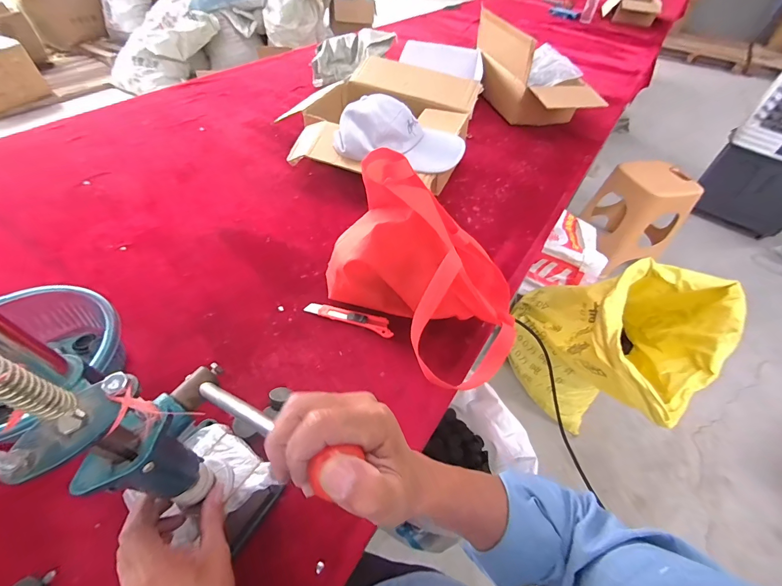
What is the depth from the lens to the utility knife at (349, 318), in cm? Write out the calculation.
Edge pixels: (306, 306), (393, 335)
Real size across the view ≈ 16.1 cm
Size in pixels = √((393 − 306)² + (335 − 306)²) = 92 px
Focal length ≈ 340 px
Depth = focal length × real size ÷ size in pixels = 340 × 16.1 ÷ 92 = 59.5 cm
